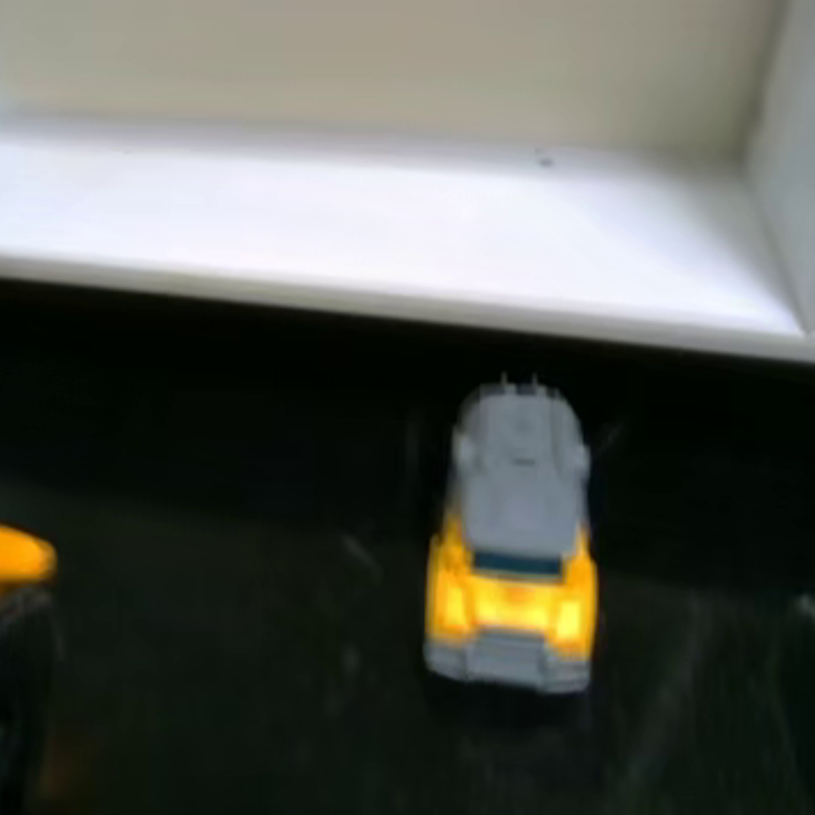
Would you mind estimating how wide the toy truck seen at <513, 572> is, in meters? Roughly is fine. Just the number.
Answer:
0.06
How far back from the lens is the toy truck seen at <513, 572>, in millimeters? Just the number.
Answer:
257
